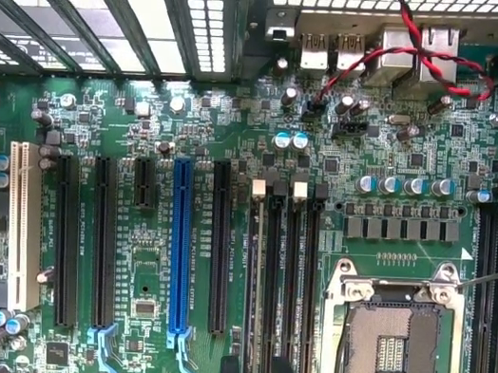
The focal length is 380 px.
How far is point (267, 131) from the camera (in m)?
0.20
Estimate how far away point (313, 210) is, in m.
0.20
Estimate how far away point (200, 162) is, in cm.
20.0
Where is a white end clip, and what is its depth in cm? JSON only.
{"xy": [257, 190], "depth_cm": 18.2}
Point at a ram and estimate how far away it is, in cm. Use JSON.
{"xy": [255, 301], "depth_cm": 20.2}
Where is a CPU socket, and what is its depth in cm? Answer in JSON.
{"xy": [392, 347], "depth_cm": 20.2}
